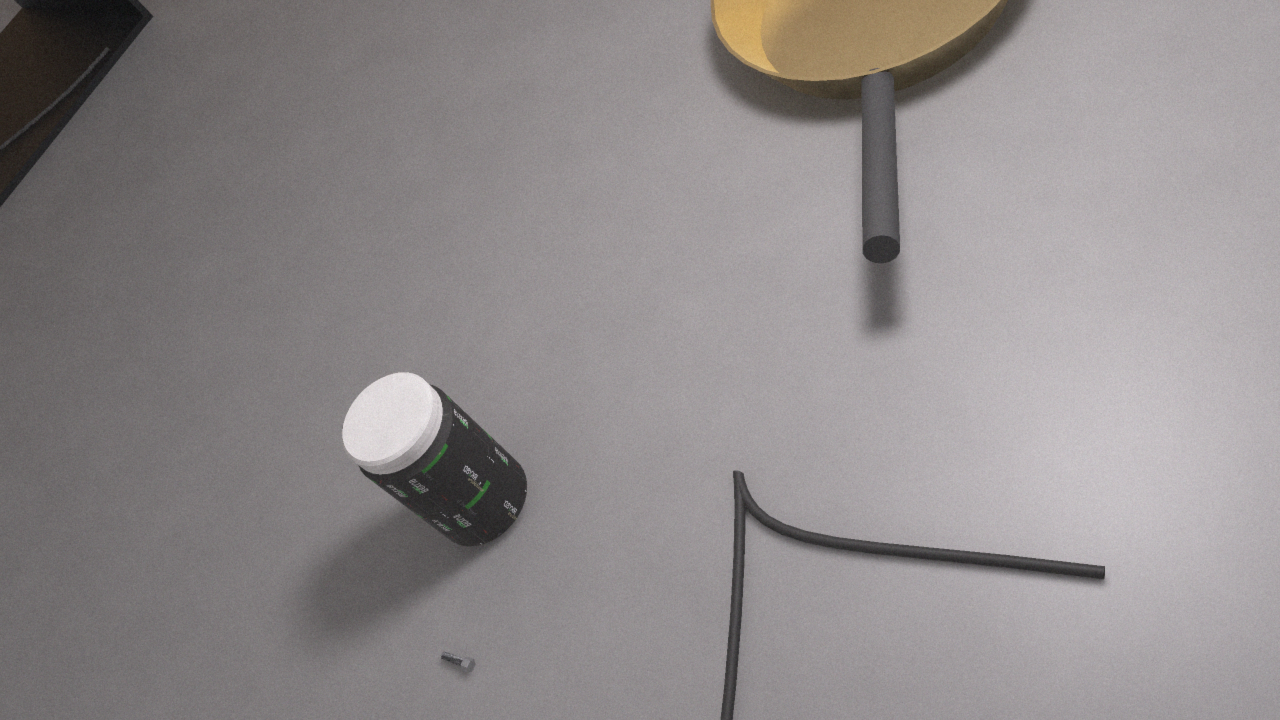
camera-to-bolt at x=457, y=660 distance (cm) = 69
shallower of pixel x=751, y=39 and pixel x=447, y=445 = pixel x=447, y=445
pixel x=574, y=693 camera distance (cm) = 66
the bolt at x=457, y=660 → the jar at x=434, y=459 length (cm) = 13
